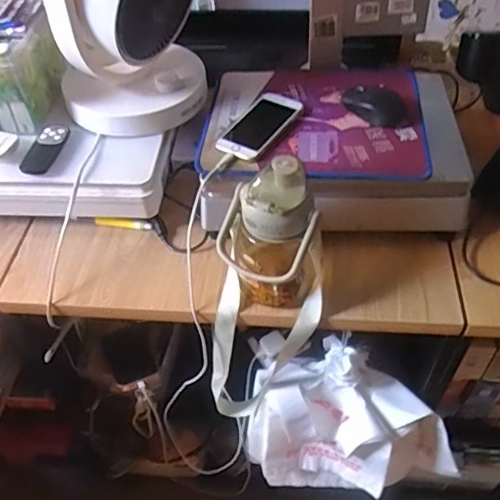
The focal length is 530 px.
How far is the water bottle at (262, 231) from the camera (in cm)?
61.0
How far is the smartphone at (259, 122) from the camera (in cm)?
72.6
